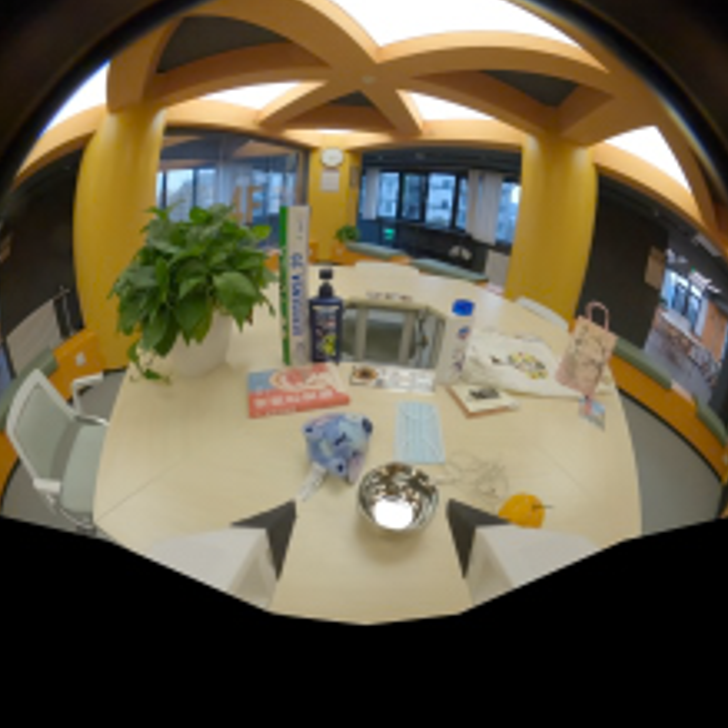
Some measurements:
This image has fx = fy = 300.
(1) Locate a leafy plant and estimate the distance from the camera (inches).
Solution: (191, 280), 16.2 in
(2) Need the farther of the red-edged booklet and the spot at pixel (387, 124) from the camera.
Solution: spot at pixel (387, 124)
